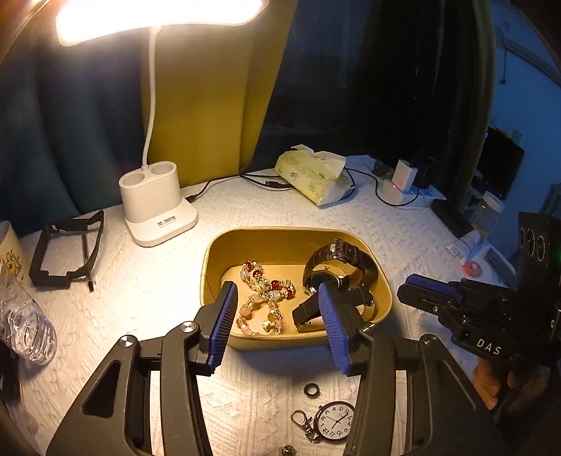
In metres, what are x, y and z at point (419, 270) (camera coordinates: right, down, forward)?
(0.211, 0.061, 0.269)

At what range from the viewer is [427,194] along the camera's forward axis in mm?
417

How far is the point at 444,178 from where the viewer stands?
758 millimetres

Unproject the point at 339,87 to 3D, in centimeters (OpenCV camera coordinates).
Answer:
(16.9, -38.9, 48.2)

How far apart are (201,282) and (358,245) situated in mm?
163

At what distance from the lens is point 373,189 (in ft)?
1.462

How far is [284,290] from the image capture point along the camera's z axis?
215 millimetres

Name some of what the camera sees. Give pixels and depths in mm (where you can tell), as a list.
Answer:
- dark-strap wristwatch (337, 263)
- tissue pack (312, 175): 340 mm
- lit white desk lamp (158, 207): 272 mm
- beaded bracelet (267, 291)
- charger (400, 182): 405 mm
- tan tray (210, 267): 186 mm

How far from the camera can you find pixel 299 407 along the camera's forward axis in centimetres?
13.4

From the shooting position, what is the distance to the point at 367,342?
69 millimetres

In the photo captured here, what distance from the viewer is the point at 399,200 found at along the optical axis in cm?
40.1

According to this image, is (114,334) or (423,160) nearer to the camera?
(114,334)

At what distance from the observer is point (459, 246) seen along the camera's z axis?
0.304 metres

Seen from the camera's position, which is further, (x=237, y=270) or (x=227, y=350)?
(x=237, y=270)

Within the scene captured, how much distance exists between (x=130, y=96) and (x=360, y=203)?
0.447 metres

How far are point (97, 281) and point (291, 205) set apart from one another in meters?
0.310

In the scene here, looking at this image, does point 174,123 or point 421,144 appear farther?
point 421,144
